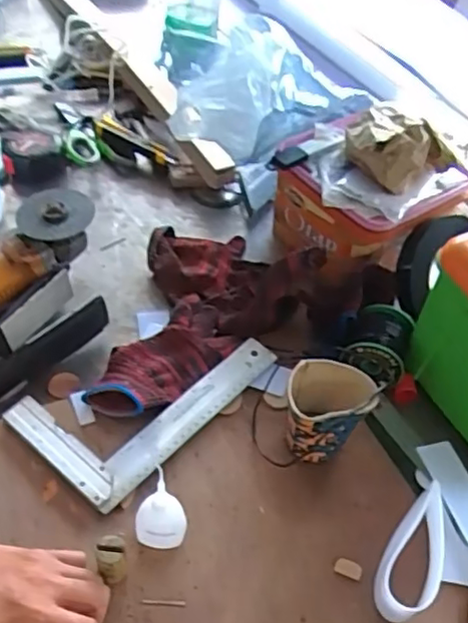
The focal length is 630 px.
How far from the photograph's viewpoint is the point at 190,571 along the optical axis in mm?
534

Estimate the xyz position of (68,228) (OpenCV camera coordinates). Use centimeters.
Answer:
(-18.3, -9.0, 70.3)

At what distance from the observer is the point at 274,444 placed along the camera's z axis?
62.8 centimetres

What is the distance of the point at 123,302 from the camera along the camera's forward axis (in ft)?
2.506

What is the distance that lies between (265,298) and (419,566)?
317mm

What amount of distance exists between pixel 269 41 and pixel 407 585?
57.6 cm

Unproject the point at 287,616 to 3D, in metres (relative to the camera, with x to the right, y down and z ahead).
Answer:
(0.046, 0.264, 0.516)

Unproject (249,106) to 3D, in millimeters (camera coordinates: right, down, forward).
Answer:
(16, -222, 717)

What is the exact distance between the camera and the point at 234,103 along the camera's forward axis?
711 mm

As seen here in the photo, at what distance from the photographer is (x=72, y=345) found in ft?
2.221

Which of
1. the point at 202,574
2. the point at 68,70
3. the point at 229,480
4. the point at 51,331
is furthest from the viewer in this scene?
the point at 68,70

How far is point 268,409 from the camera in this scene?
2.161 feet

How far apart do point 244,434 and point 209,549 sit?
12.9 centimetres

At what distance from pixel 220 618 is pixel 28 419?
26.3 cm

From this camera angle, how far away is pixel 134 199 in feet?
2.891

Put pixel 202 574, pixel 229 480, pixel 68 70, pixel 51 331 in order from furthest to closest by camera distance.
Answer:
pixel 68 70 > pixel 51 331 > pixel 229 480 > pixel 202 574

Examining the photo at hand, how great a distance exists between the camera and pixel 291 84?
73.0 cm

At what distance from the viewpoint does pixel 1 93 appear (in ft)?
3.212

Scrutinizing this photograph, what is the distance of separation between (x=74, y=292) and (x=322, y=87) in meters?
0.384

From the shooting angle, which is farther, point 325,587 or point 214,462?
point 214,462

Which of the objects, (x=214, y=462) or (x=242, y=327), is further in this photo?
(x=242, y=327)

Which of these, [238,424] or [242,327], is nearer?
[238,424]

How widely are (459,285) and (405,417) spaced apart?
0.155 meters
